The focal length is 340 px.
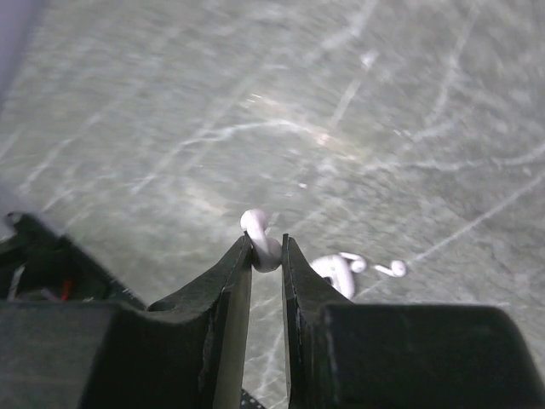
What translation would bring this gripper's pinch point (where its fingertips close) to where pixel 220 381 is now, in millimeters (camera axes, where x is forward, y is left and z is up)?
(-79, 7, -19)

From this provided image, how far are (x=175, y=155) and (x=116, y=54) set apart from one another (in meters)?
0.186

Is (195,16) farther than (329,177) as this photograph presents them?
Yes

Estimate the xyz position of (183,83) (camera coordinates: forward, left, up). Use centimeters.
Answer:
(45.3, 12.9, 16.1)

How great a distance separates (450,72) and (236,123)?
9.92 inches

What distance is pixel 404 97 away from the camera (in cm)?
36.9

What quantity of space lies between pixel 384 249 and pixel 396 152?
0.108 m

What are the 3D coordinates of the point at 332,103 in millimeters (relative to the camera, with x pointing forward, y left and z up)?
(392, -63, 116)

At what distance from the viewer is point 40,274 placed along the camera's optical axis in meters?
0.453

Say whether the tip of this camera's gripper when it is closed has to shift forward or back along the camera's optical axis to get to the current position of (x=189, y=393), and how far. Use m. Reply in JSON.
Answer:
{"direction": "back", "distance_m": 0.091}

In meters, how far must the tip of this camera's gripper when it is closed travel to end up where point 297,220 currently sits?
0.254

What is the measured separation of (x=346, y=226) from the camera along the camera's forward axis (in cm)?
38.5

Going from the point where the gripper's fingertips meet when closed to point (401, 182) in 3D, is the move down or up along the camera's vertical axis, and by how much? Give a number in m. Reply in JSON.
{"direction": "up", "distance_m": 0.040}

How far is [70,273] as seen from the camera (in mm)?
492

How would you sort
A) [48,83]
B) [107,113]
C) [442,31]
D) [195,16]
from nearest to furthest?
[442,31]
[195,16]
[107,113]
[48,83]

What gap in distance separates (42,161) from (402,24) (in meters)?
0.555

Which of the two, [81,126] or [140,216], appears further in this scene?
[81,126]

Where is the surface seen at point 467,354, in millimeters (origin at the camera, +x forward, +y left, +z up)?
(30, -17, -14)

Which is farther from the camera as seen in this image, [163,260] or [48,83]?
[48,83]

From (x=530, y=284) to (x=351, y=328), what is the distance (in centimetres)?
39.0

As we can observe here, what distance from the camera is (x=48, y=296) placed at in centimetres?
48.7

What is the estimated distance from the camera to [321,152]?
0.395m

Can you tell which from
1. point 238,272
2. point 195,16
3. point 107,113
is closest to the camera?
point 238,272

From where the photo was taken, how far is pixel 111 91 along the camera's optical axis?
48.9 cm

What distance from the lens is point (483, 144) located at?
13.58 inches

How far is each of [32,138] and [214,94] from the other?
0.329m

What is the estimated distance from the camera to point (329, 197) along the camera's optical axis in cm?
39.1
